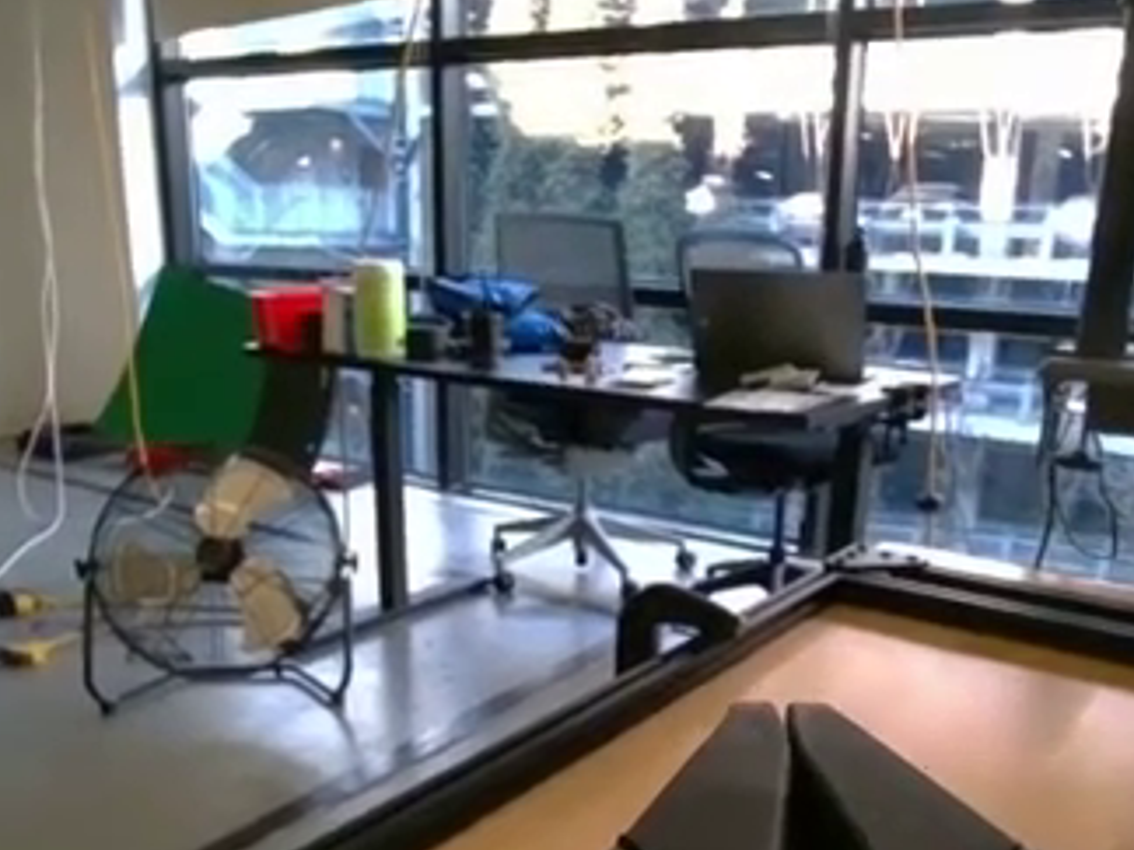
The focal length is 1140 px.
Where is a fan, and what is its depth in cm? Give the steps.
Position in the image: (218, 557)
Endpoints: (85, 578), (344, 578)
Apparent size = 344 − 85 = 259 px
Real size ≈ 52.2 cm
Depth = focal length × real size ÷ apparent size = 1140 × 52.2 ÷ 259 = 229.8 cm
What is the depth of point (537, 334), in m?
2.736
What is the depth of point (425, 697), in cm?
250.5
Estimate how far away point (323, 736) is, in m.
2.289
